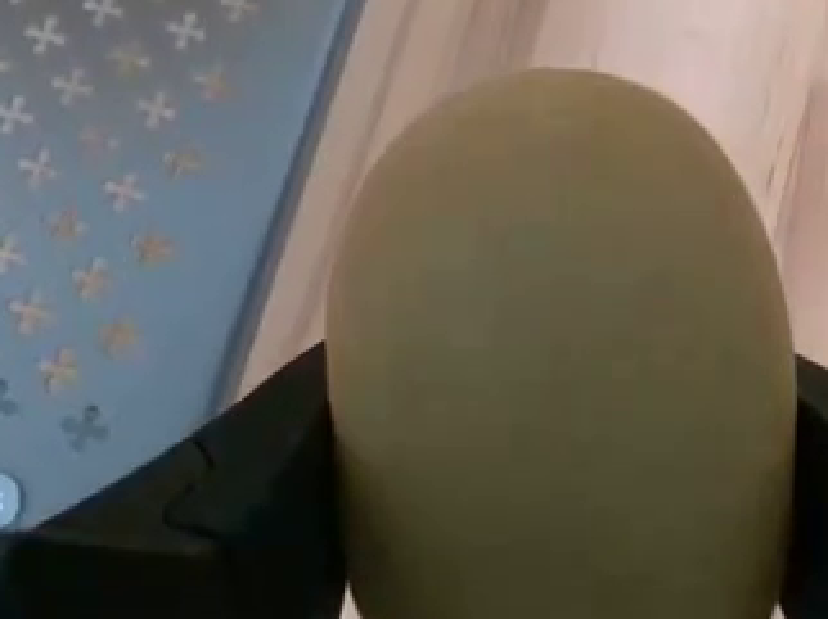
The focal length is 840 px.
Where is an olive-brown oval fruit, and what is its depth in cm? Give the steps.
Pixel: (561, 345)
Edge pixels: (330, 380), (793, 380)
Size in pixels = 793 - 330 = 463 px
Actual size ≈ 4.5 cm
Distance = focal length · actual size / size in pixels = 840 · 4.5 / 463 = 8.2 cm
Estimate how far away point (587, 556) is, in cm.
7.3
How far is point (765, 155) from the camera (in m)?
0.321
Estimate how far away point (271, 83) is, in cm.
14.8
